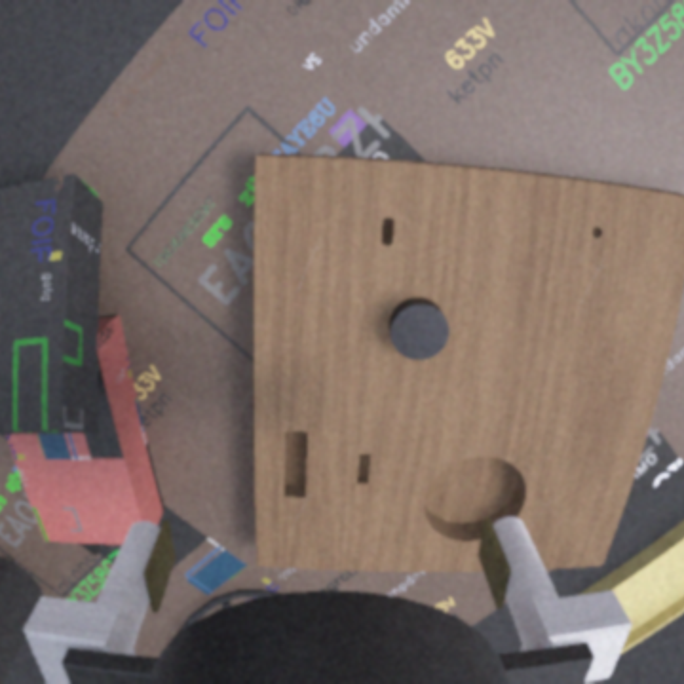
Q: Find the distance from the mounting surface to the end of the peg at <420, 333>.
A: About 1.0 cm
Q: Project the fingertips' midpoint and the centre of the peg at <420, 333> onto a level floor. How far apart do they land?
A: About 4.9 cm
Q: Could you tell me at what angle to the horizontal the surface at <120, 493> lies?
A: About 0 deg
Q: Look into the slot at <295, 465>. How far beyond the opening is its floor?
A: About 1.0 cm
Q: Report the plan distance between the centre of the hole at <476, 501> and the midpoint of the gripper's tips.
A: About 8.9 cm
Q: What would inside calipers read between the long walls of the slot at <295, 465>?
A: About 1.0 cm
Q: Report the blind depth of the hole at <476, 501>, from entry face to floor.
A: About 1.5 cm
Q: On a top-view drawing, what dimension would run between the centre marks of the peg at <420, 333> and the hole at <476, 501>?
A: About 9.5 cm
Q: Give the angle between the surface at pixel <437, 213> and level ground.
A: About 0 deg
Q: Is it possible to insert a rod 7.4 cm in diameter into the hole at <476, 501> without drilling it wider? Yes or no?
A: No
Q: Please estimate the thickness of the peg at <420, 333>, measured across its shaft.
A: About 2.3 cm
